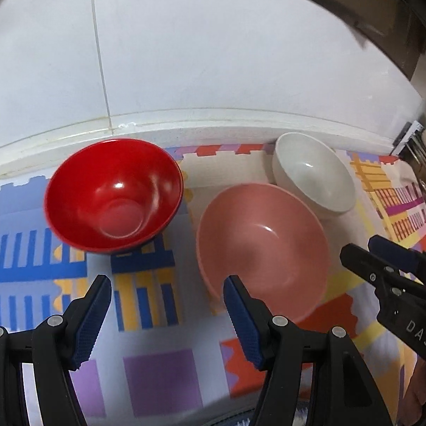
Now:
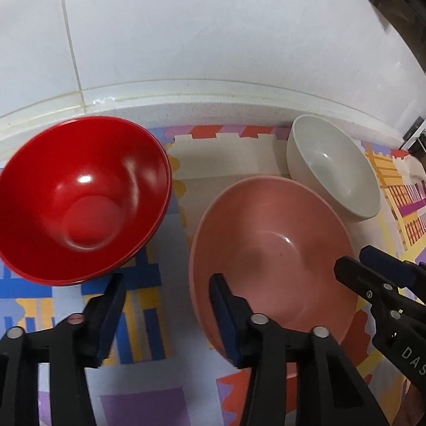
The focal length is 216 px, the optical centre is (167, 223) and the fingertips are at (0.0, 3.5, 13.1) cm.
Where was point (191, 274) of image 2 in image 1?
[198, 258]
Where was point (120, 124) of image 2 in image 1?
[145, 145]
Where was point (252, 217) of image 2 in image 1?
[244, 214]
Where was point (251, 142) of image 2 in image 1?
[244, 157]
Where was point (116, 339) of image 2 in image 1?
[139, 308]
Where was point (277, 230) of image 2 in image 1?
[265, 225]
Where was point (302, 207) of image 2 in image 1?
[284, 207]
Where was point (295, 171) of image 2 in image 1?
[279, 179]
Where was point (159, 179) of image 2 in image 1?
[174, 188]
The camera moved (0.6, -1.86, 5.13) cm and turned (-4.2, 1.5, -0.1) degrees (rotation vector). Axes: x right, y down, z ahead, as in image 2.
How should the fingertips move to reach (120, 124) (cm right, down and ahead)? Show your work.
In image 1: (145, 145)
Lens distortion: too large to triangulate
Depth ≈ 13.2 cm
Right of the camera ≈ -3.2 cm
Down from the camera ≈ -6.7 cm
From the fingertips = (right, down, depth) − fingertips = (-3.2, -6.7, 13.2) − (0.0, 3.5, 13.1) = (-3.2, -10.2, 0.1) cm
Would the fingertips close on that exact spot? no
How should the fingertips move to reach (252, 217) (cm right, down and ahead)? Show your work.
In image 1: (244, 214)
Lens distortion: small
With the camera's turn undone = (244, 214) rotated by (4.2, -1.5, 0.1) degrees = (238, 198)
Parallax in y = 198 − 217 = -19 px
Pixels from centre = 198 − 223 = -25 px
Depth = (focal length × move down − pixels from centre × move ahead) ÷ parallax = (216 × (-1.86) − (-25) × 5.13) ÷ (-19) = (-401.76 − (-128.25)) ÷ (-19) = -273.51 ÷ (-19) = 14.4 cm
Right of the camera ≈ 6.0 cm
Down from the camera ≈ -0.5 cm
From the fingertips = (right, down, depth) − fingertips = (6.0, -0.5, 14.4) − (0.0, 3.5, 13.1) = (6.0, -4.0, 1.3) cm
Would the fingertips close on that exact spot? no
